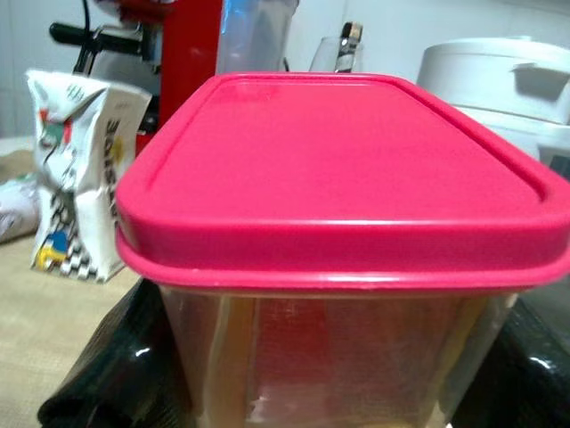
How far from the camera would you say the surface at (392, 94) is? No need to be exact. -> Approx. 3 inches
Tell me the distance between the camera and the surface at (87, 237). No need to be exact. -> Approx. 7 inches
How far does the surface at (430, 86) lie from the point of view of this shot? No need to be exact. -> Approx. 17 inches
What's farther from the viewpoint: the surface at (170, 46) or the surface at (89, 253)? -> The surface at (170, 46)
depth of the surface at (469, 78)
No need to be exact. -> Approx. 16 inches
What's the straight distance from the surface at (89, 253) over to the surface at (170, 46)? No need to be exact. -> Approx. 12 inches
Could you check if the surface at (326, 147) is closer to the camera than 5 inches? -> Yes
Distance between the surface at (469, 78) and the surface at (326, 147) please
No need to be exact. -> Approx. 16 inches
